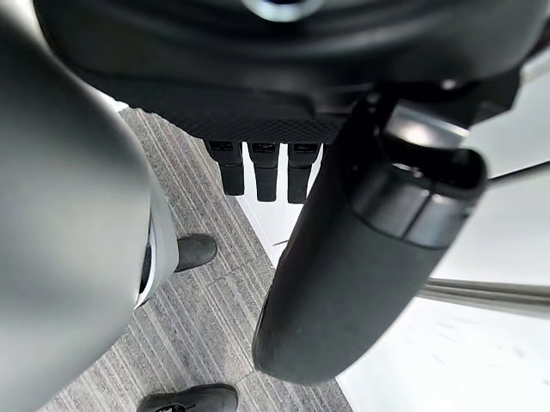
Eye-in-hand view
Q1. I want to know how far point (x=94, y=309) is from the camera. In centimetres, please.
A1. around 14.9 centimetres

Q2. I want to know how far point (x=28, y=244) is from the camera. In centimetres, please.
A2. around 10.7 centimetres

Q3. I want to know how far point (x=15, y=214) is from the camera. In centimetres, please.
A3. around 10.1 centimetres

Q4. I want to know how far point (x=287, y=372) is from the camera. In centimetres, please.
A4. around 7.9 centimetres

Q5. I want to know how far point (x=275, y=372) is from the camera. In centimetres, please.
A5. around 8.1 centimetres

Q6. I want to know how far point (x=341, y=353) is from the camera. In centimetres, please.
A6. around 7.1 centimetres

